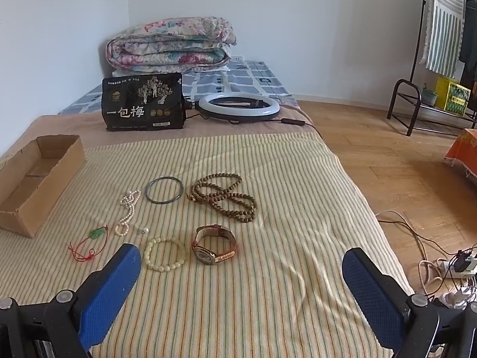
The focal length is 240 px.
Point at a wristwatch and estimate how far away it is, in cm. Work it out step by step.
Location: (203, 254)
Edges: (191, 247), (236, 242)
Size in pixels = √((236 - 191)² + (247 - 242)²) = 45 px
Real size ≈ 6.2 cm
Distance = focal length × real size / size in pixels = 240 × 6.2 / 45 = 33.1 cm
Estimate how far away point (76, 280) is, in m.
0.26
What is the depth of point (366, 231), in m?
0.36
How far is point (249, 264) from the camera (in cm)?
30.6
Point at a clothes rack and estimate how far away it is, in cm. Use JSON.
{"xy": [410, 97], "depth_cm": 158.9}
